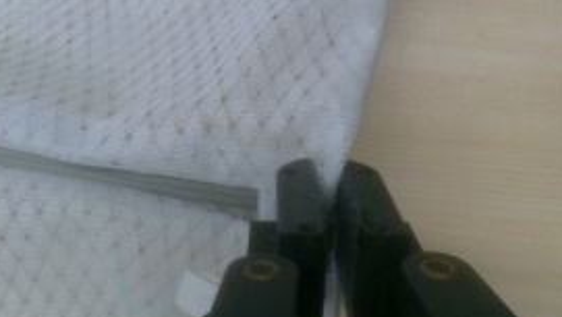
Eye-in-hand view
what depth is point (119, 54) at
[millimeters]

173 millimeters

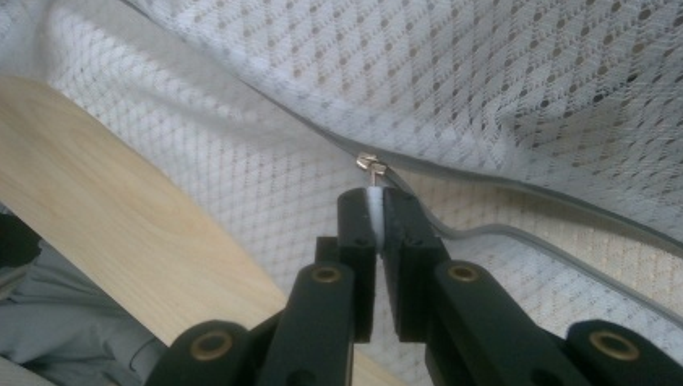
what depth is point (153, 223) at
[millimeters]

204 millimeters

